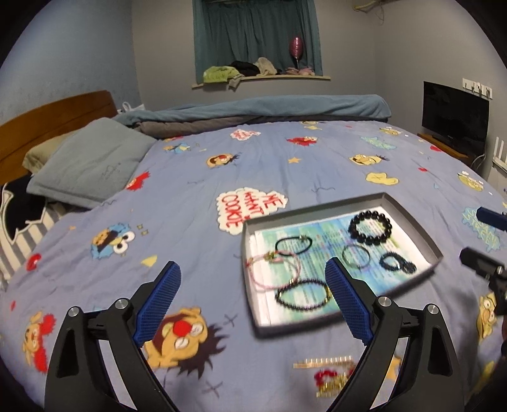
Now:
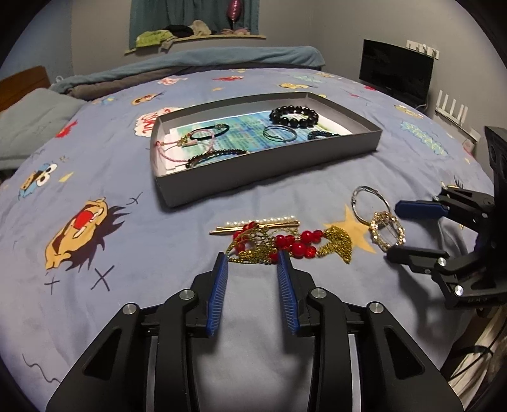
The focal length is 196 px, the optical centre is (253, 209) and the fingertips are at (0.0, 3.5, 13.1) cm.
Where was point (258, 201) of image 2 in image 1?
[330, 342]
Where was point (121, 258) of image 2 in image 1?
[228, 378]
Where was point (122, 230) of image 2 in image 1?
[226, 355]
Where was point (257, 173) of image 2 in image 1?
[334, 318]
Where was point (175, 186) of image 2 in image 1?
[271, 330]
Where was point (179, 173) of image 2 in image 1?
[278, 326]
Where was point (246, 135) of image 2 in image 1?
[327, 255]
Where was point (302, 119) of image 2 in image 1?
[377, 237]
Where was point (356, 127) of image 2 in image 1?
[423, 247]
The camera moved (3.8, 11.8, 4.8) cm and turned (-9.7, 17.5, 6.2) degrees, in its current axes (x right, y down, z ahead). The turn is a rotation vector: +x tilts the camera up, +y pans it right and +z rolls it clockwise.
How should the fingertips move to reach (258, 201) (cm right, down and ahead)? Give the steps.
Same point in image 1: (330, 342)
Lens distortion: too large to triangulate
Estimated depth ≈ 16.7 cm
Right of the camera = (x - centre x) × depth / focal length = (258 - 253) × 16.7 / 196 = 0.4 cm
Down from the camera = (y - centre y) × depth / focal length = (201 - 209) × 16.7 / 196 = -0.7 cm
From the fingertips = (right, down, depth) - fingertips = (0.4, -0.7, 16.7) - (0.0, 3.5, 13.1) = (0.4, -4.2, 3.6) cm
Between the fingers? no
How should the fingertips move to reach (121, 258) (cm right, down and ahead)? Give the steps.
Same point in image 1: (228, 378)
Lens distortion: too large to triangulate
Estimated depth ≈ 11.4 cm
Right of the camera ≈ -9.5 cm
Down from the camera ≈ 3.5 cm
From the fingertips = (right, down, depth) - fingertips = (-9.5, 3.5, 11.4) - (0.0, 3.5, 13.1) = (-9.5, 0.0, -1.7) cm
Between the fingers? no
